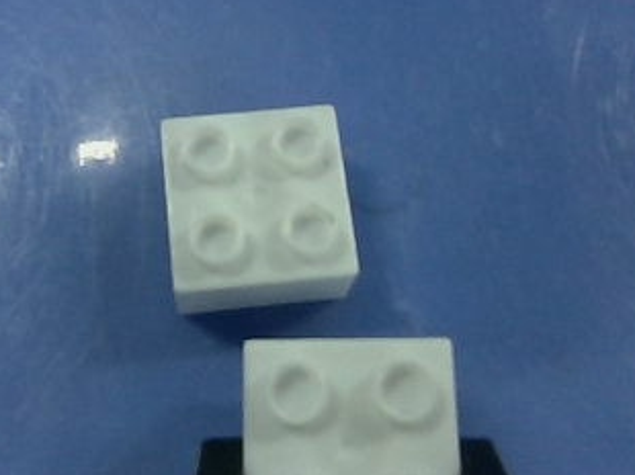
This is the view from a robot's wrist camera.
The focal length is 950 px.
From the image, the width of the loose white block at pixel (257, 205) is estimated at 0.03 meters.
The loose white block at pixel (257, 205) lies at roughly 0.16 meters from the camera.
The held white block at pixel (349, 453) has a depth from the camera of 0.14 meters.
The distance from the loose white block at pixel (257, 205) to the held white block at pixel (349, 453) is 0.05 meters.
